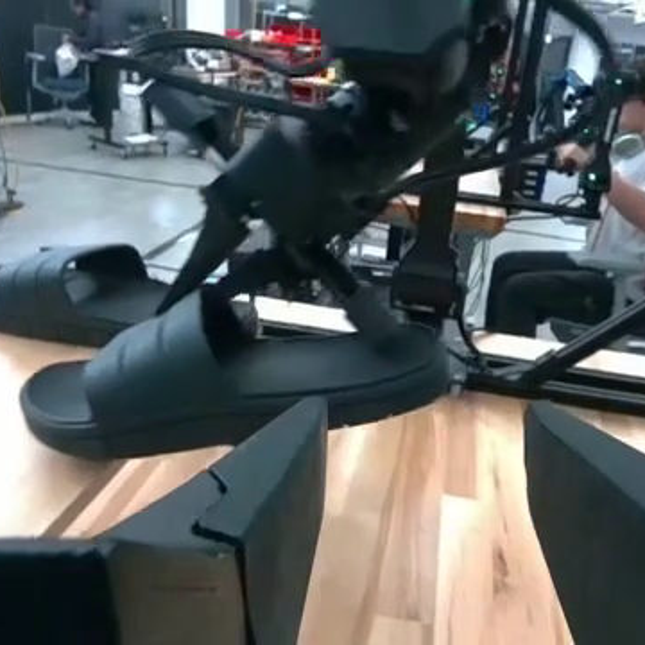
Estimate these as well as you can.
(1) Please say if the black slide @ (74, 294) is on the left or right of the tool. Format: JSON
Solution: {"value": "left"}
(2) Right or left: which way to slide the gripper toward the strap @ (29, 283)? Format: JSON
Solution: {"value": "left"}
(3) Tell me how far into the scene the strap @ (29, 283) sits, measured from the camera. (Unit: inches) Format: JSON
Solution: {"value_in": 16.7}
